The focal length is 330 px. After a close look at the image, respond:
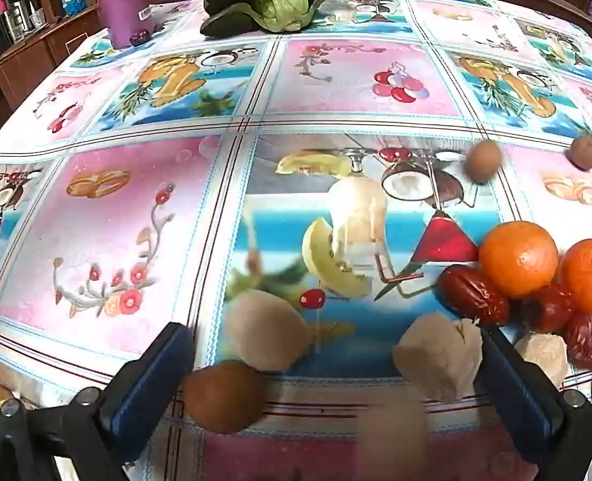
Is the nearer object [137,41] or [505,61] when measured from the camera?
[505,61]

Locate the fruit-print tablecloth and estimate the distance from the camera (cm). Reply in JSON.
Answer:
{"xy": [120, 231], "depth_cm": 14.4}

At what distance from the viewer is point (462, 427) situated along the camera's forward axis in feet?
0.28

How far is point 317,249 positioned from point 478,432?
0.09m

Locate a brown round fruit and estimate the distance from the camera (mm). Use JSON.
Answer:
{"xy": [222, 395], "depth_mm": 84}

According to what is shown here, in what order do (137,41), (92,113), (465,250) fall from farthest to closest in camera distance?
(137,41)
(92,113)
(465,250)

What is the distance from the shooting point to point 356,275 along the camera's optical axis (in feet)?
0.40

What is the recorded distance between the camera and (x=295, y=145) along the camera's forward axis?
165 millimetres

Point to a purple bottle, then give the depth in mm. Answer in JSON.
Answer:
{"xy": [120, 1], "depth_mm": 265}

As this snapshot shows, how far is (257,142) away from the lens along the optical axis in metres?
0.17

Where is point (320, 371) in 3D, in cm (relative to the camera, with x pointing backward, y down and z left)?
(-10.3, 4.3, -0.8)

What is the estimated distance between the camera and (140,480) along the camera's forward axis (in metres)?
0.08

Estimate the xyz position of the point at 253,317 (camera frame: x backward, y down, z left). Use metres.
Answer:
(-0.100, 0.024, 0.013)

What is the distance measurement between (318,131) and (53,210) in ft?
0.54

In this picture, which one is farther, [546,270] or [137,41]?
[137,41]

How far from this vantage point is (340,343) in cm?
10.7

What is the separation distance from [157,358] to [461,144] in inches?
6.84

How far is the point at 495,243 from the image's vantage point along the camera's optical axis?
10.3 cm

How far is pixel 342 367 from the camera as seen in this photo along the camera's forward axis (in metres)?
0.10

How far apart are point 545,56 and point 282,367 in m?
0.41
